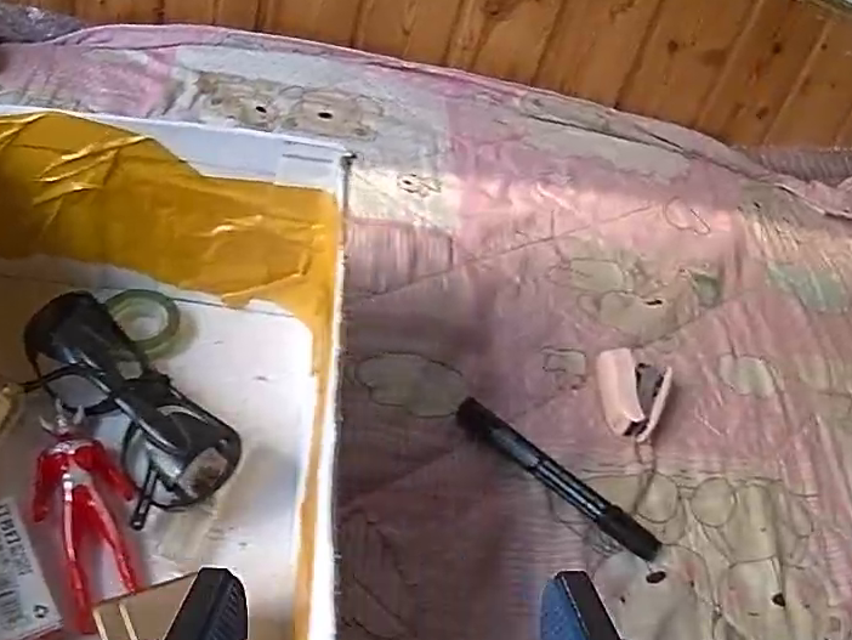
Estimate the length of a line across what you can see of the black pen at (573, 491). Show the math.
Real size ≈ 13.6 cm
Edges: (459, 406), (657, 554)
Apparent size = sqrt((657 - 459)^2 + (554 - 406)^2) = 247 px
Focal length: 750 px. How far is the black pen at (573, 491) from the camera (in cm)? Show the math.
Distance = focal length * real size / apparent size = 750 * 13.6 / 247 = 41.3 cm
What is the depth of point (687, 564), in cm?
38.7
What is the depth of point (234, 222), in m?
0.387
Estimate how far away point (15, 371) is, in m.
0.365
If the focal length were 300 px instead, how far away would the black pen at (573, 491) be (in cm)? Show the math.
Distance = focal length * real size / apparent size = 300 * 13.6 / 247 = 16.5 cm
